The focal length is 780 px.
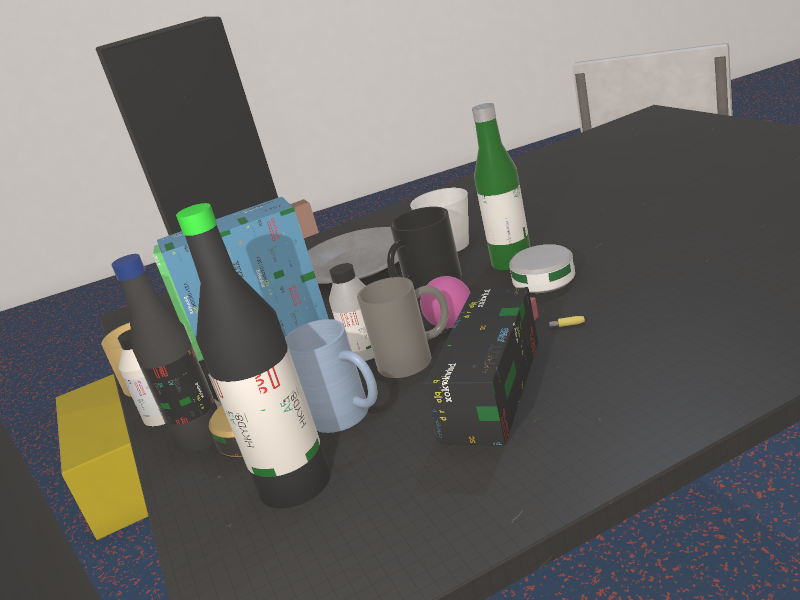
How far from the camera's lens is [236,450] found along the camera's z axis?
0.851m

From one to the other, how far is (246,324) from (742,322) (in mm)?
544

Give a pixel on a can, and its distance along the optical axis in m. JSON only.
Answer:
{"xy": [542, 268], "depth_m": 1.020}

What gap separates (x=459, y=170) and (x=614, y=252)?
338.9 centimetres

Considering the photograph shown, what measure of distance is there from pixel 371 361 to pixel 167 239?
0.290 metres

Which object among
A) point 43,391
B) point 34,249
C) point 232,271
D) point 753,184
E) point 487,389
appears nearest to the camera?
point 232,271

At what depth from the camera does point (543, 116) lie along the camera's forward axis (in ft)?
14.810

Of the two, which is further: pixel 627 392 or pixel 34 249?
pixel 34 249

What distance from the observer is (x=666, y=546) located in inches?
67.39

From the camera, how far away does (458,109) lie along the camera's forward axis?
14.316 feet

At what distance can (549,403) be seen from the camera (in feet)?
2.677

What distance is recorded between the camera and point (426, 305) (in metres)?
0.982

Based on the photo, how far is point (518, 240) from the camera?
1.103 metres

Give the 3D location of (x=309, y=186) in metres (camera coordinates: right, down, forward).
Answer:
(-0.497, -0.624, 4.301)

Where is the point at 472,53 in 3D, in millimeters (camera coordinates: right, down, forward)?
(395, -1344, 4267)

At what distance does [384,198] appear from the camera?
4285 mm

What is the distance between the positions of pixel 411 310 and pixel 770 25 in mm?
4679

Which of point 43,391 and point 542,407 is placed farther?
point 43,391
